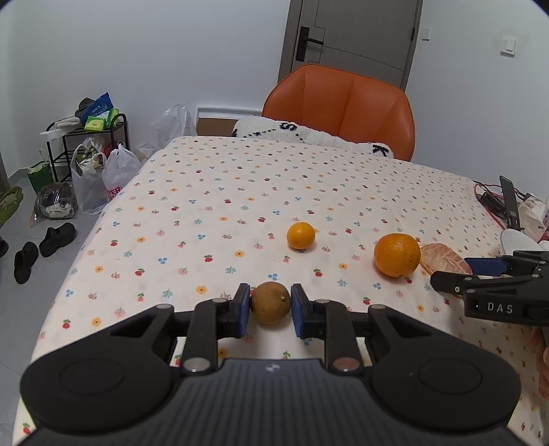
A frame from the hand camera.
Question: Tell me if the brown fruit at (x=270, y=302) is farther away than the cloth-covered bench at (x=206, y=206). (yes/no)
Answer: No.

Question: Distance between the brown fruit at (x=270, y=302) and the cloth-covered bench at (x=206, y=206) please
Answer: A straight line from the brown fruit at (x=270, y=302) to the cloth-covered bench at (x=206, y=206) would be 14.8 cm long.

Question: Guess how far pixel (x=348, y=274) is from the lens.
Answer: The distance between the camera and pixel (x=348, y=274) comes out to 20.8 cm.

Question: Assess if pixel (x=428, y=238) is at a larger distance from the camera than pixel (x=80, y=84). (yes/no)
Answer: No.

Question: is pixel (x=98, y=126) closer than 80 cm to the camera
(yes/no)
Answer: No.

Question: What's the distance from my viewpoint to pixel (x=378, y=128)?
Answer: The distance between the lens and pixel (x=378, y=128) is 69.3 cm.

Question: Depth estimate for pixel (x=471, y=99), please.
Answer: The z-distance from the camera to pixel (x=471, y=99) is 87.3 cm.

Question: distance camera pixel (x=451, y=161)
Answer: The distance from the camera to pixel (x=451, y=161) is 109.4 cm.

